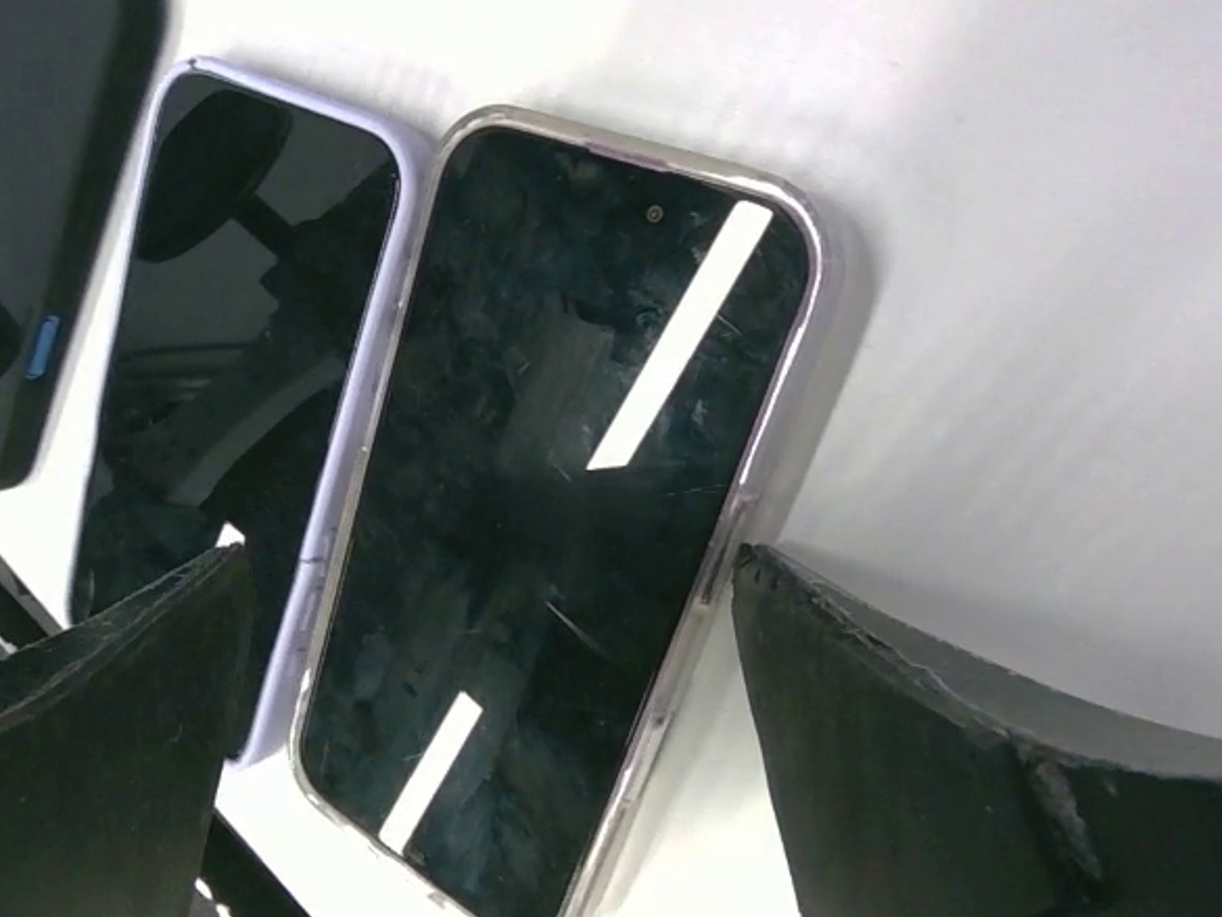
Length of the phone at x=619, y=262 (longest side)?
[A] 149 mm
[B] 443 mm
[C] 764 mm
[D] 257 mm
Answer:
[A]
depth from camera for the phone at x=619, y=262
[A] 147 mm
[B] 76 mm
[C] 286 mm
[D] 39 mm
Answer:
[A]
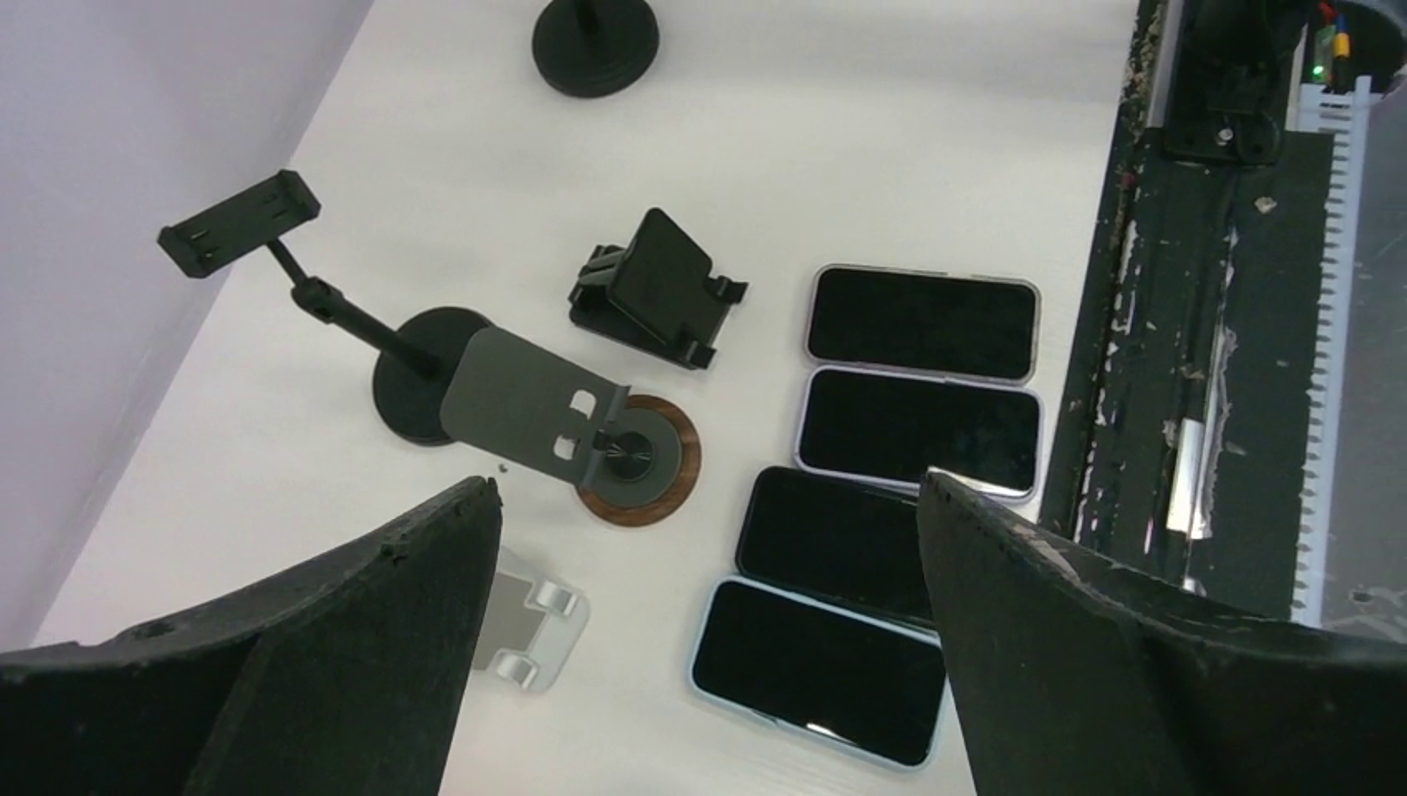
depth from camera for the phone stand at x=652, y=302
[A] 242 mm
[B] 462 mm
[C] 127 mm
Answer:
[B]
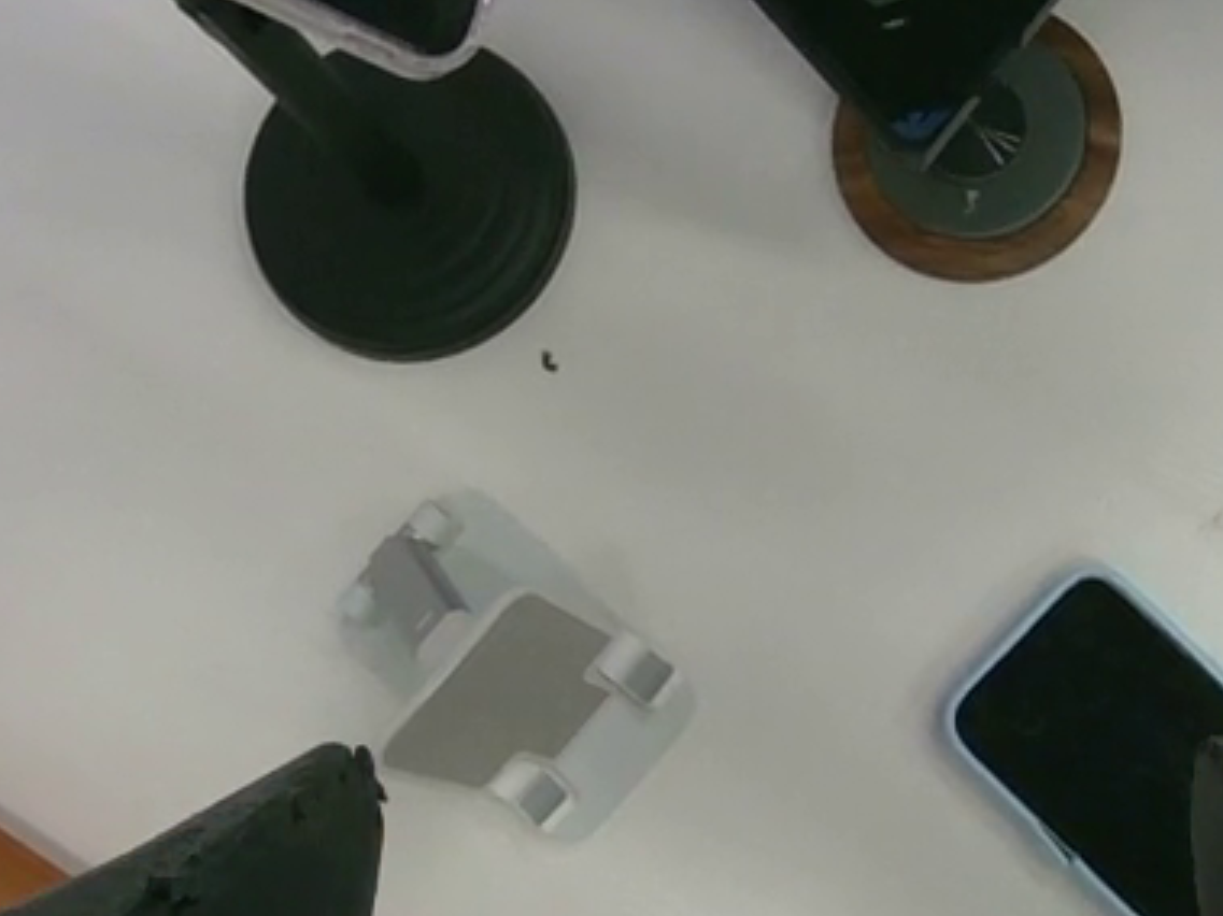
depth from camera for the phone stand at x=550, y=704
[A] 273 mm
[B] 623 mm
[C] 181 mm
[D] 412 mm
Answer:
[D]
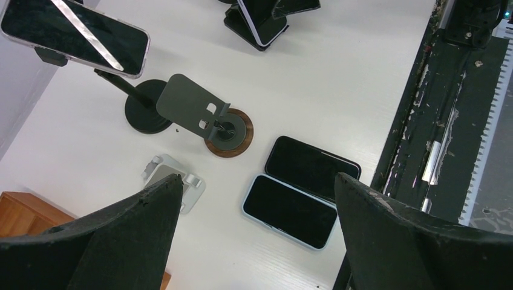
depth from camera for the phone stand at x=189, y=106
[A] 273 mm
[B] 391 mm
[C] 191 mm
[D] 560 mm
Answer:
[B]
